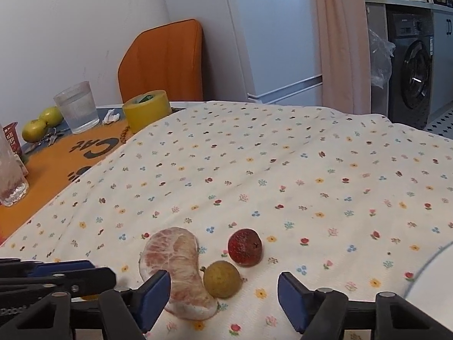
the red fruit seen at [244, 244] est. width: 1.0 inches
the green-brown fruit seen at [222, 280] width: 1.0 inches
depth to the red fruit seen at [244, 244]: 7.9 inches
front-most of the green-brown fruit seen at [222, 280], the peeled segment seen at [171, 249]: The green-brown fruit
